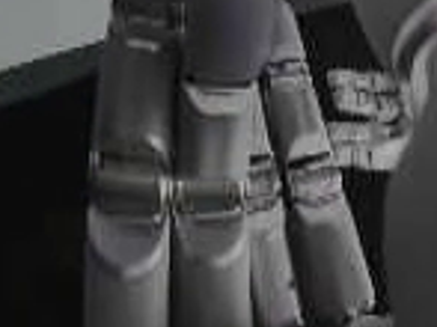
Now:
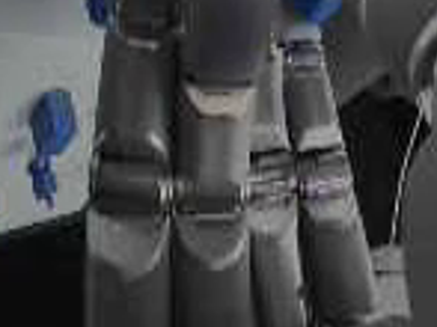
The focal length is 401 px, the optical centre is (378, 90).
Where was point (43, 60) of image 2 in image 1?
out of view
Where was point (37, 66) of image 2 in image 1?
out of view
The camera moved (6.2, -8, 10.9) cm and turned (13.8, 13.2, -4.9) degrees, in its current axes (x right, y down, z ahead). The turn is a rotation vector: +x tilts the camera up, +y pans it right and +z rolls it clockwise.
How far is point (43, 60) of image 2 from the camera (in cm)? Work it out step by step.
Same point in image 1: out of view, so can't triangulate
Estimated depth ≈ 12.5 cm
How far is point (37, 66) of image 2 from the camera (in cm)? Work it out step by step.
Same point in image 1: out of view, so can't triangulate
Estimated depth ≈ 12.4 cm
